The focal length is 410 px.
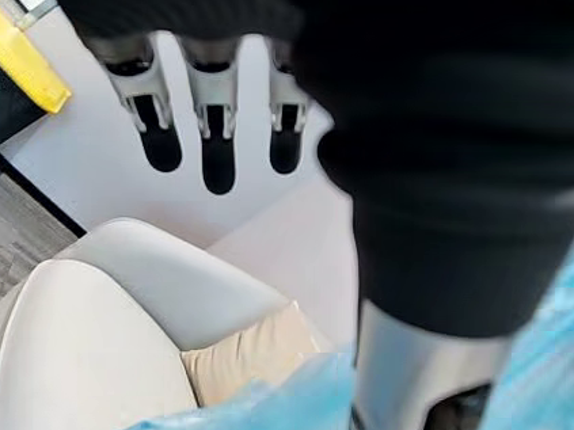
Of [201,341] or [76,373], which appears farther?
[201,341]

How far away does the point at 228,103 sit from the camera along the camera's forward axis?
155 millimetres

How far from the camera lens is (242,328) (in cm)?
102.5

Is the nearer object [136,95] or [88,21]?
[88,21]

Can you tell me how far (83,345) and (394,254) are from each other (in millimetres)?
709

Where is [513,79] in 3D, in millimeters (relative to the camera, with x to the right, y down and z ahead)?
(24, -14, 47)

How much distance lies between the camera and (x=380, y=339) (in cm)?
7.1

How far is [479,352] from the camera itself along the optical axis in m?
0.065

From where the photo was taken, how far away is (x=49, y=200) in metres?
1.588

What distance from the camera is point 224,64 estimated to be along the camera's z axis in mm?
133

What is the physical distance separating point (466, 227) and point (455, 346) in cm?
2.2

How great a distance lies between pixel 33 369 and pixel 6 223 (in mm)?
1009

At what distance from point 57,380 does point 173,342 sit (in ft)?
1.464

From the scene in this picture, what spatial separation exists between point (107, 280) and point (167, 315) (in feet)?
0.540

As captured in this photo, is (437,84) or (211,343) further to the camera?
(211,343)

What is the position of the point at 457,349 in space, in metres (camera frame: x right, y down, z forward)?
(0.027, 0.021, 0.065)

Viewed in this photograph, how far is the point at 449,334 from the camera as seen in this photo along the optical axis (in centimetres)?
6.4

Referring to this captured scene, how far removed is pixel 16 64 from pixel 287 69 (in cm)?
132.8

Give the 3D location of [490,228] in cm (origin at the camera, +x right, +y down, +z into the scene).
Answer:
(2.5, 0.2, 5.3)

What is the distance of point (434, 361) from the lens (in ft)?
0.220

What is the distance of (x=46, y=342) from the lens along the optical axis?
1.921ft

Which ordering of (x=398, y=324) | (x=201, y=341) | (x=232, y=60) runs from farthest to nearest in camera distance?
(x=201, y=341)
(x=232, y=60)
(x=398, y=324)

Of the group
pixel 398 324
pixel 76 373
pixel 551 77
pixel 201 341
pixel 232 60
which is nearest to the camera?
pixel 551 77
